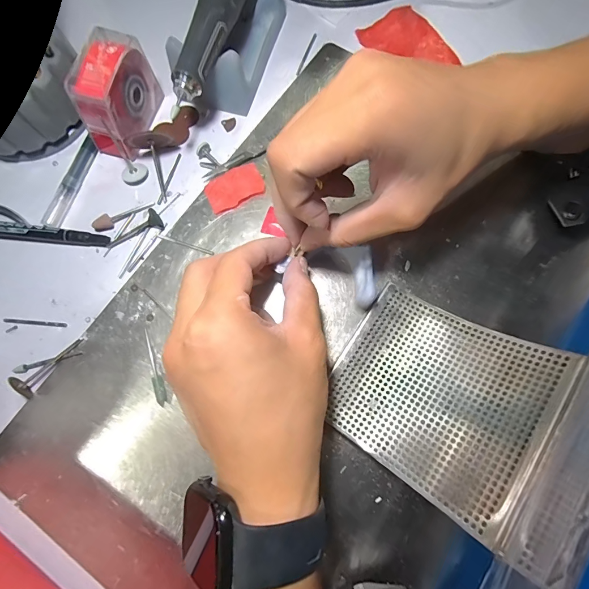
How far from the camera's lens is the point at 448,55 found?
275 millimetres

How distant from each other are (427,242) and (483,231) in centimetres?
4.0

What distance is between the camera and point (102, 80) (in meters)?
0.21

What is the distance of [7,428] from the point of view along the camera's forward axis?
0.702ft

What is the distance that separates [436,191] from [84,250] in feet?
0.77

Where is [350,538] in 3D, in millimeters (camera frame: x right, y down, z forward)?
(33, 144, 197)

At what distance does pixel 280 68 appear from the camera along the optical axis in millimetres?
275

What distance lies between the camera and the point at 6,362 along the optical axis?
222 millimetres

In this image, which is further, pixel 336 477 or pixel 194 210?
pixel 194 210

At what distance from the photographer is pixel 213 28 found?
0.735 ft

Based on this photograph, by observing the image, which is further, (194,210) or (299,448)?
(194,210)

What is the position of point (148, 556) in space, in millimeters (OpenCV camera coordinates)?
(-85, 153, 196)

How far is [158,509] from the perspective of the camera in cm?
20.3

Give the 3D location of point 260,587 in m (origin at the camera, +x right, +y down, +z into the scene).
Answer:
(-0.013, 0.113, 0.129)

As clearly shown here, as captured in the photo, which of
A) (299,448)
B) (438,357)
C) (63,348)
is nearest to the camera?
(299,448)

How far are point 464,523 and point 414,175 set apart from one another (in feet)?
0.53

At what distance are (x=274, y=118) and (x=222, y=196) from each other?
0.257ft

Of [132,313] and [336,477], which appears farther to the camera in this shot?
[132,313]

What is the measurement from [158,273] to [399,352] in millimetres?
171

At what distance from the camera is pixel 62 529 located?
0.20 m

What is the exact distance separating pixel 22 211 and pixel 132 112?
0.11m

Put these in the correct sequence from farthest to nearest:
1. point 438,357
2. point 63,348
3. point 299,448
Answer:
point 63,348 → point 438,357 → point 299,448

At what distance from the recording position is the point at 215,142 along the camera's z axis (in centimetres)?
25.8
